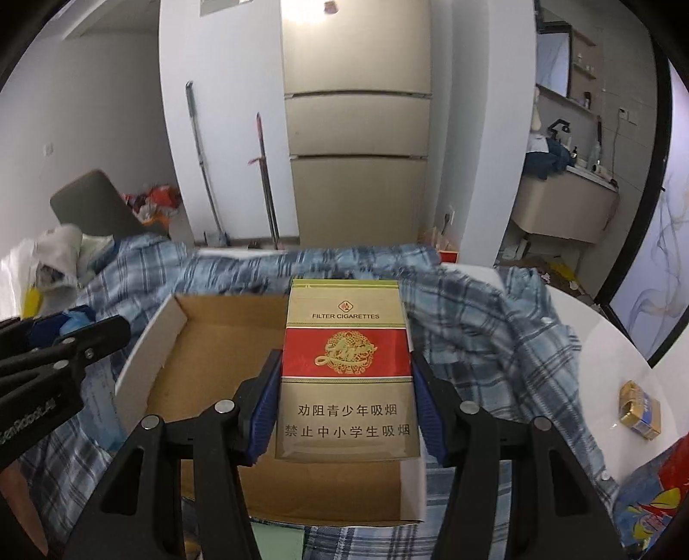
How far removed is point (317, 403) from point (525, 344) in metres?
0.200

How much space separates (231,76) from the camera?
1.007 meters

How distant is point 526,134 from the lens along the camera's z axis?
0.797m

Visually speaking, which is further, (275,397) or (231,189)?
(231,189)

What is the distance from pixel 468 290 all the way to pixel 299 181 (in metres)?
0.871

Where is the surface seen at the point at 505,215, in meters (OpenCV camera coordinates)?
(0.787, -0.350, 1.078)

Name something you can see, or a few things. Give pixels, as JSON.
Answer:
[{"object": "colourful red bag", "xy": [659, 496]}]

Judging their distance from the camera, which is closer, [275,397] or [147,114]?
[275,397]

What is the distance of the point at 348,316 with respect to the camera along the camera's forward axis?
0.389 ft

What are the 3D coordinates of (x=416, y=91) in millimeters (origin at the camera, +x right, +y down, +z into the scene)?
(252, -682, 710)

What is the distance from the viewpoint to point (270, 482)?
14.8 cm

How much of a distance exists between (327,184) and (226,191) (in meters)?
0.885

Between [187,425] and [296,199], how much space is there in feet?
3.417

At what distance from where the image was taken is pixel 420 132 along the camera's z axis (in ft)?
2.659

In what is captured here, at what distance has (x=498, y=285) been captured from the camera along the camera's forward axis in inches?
12.43

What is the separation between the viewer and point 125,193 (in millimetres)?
2034

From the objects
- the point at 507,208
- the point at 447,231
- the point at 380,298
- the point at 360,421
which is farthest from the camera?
the point at 447,231

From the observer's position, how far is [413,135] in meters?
0.825
